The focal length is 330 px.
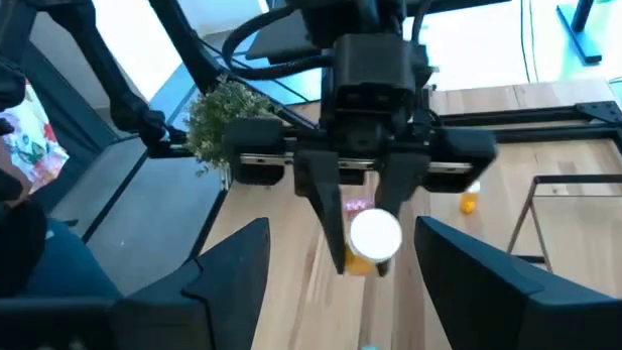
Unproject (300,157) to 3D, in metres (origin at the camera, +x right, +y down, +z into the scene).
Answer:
(-0.006, -0.011, 0.211)

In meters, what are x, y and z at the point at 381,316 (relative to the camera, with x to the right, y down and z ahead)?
(0.100, 0.200, 0.461)

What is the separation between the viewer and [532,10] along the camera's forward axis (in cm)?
243.9

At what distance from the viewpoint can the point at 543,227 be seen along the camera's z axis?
0.34 metres

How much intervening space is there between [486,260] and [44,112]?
272.6 centimetres

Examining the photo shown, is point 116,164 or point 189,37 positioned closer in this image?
point 189,37

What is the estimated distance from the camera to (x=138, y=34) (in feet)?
9.26

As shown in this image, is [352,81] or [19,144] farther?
[19,144]

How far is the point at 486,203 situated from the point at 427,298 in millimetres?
195

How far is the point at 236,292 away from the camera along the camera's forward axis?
72 millimetres

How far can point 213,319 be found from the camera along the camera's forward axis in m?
0.06

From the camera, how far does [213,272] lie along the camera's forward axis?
0.07 m

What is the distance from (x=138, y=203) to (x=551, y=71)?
2.67 meters

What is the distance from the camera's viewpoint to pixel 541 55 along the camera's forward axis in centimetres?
208.0

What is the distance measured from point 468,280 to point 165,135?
2.887ft

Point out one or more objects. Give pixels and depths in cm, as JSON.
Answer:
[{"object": "held bottle", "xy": [371, 243], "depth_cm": 15.6}]

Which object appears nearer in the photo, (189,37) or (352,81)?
(352,81)

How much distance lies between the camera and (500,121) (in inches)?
24.87
